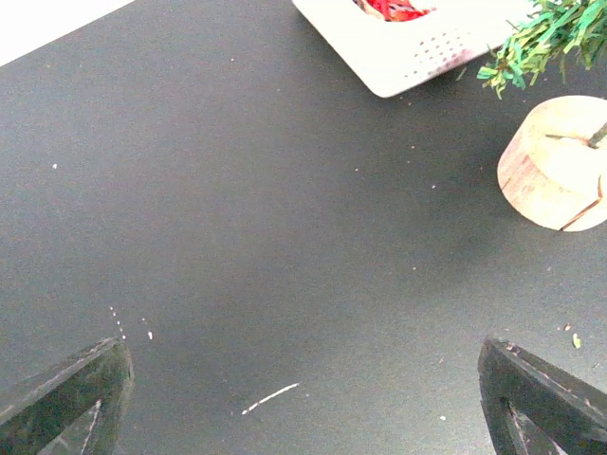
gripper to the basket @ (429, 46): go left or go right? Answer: right
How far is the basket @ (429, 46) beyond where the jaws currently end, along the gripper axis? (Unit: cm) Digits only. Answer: 26.2
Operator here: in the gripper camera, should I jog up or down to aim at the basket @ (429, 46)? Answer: up
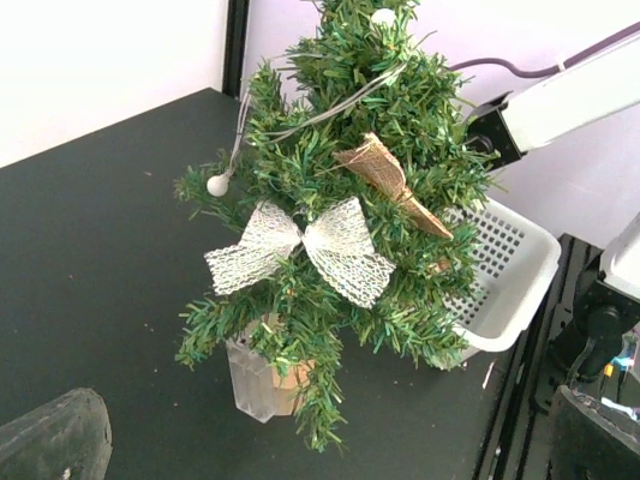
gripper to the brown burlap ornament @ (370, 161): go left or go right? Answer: right
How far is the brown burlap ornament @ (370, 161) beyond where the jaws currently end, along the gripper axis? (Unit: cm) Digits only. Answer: 17.1
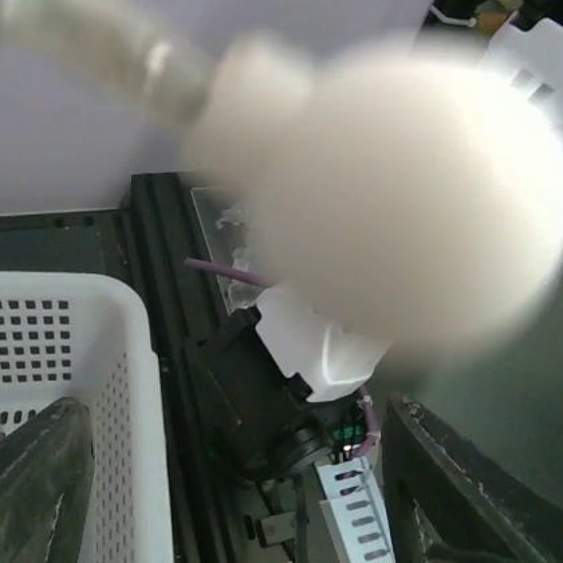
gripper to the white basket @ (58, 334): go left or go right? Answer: left
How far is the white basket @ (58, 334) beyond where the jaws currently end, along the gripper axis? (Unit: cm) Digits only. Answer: 22.7
